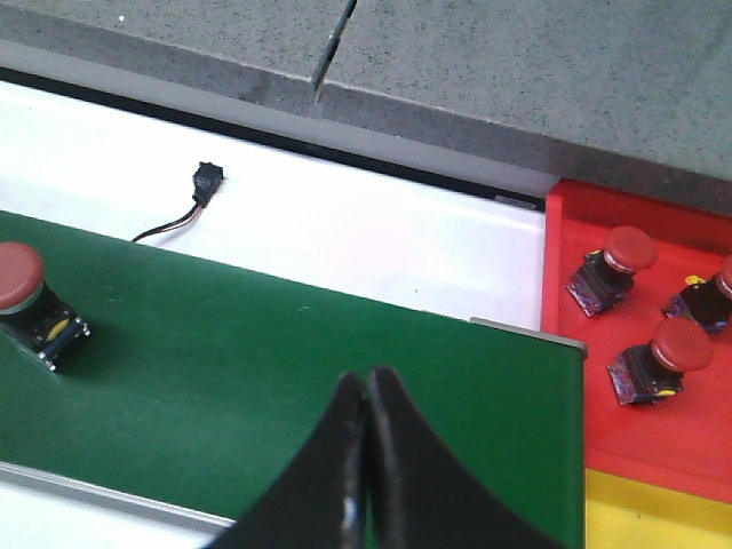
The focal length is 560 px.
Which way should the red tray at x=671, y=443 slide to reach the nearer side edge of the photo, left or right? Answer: Right.
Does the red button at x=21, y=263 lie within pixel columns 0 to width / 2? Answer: Yes.
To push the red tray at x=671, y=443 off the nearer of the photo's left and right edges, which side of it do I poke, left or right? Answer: Left.
